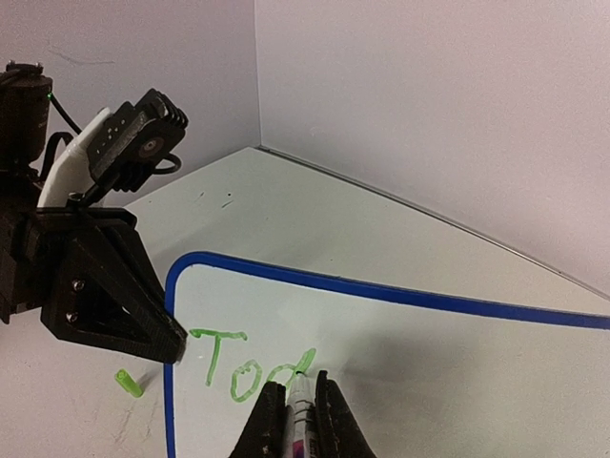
- Depth of pixel (x=171, y=313) from the viewer?
[A] 11.7 in
[B] 5.8 in
[C] 48.3 in
[D] 23.8 in
- B
- If you stretched a string from pixel (x=214, y=31) straight to pixel (x=433, y=395), how long would it be?
[A] 46.5 in
[B] 16.0 in
[C] 27.3 in
- C
- From where this photo was taken, how far away is pixel (x=433, y=395)?
[A] 4.6 in
[B] 8.9 in
[C] 17.0 in
[D] 2.4 in
- A
- Depth reading at pixel (x=213, y=39)?
[A] 22.8 in
[B] 15.5 in
- A
- How much is the distance from pixel (x=529, y=339) to pixel (x=385, y=17)?
[A] 29.5 in
[B] 20.6 in
- B
- Can you tell how far pixel (x=385, y=17) is from the camera?
[A] 3.7 in
[B] 17.7 in
[C] 8.1 in
- B
- Need the closer of pixel (x=364, y=272) and pixel (x=529, y=339) to the camera.
[A] pixel (x=364, y=272)
[B] pixel (x=529, y=339)
- B
- the camera and pixel (x=214, y=31) less than 10 in apart?
[A] Yes
[B] No
- B
